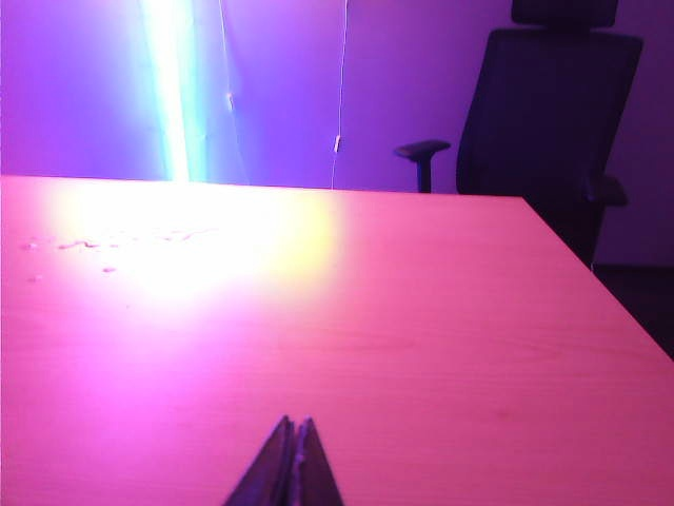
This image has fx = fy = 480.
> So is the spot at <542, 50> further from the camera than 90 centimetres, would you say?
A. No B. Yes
B. Yes
